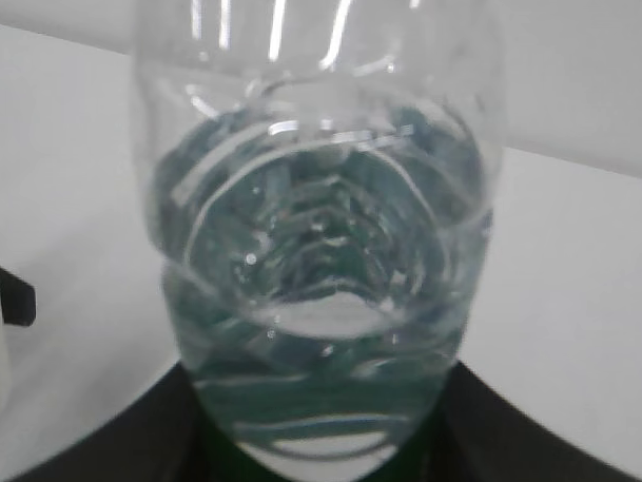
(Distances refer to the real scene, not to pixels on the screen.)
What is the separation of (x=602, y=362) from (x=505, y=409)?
28.2 centimetres

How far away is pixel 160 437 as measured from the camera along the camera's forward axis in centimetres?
7.2

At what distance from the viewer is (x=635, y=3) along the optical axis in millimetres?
392

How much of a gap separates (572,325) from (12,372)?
344 millimetres

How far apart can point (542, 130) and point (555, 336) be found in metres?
0.235

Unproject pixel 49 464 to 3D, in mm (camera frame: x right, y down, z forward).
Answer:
(-34, 28, 65)

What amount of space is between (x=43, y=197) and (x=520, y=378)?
0.381 meters

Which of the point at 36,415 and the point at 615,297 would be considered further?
the point at 615,297

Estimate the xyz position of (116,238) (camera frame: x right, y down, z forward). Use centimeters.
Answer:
(-15.4, -0.2, 39.0)

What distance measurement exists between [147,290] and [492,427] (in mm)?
312

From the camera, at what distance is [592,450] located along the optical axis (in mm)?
277

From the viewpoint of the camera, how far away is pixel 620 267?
381mm

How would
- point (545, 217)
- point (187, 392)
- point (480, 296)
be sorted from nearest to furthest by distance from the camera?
point (187, 392)
point (480, 296)
point (545, 217)

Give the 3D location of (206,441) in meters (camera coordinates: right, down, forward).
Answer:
(-0.018, 0.031, 0.082)

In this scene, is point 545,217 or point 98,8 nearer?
point 545,217

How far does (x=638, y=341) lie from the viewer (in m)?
0.331

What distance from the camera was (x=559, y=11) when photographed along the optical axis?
0.416m

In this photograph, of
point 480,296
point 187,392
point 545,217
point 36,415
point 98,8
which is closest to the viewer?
point 187,392

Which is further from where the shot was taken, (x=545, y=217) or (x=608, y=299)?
(x=545, y=217)

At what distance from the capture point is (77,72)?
597mm

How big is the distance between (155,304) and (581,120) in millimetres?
396

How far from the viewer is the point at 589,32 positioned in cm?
41.8

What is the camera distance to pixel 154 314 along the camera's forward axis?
0.337m
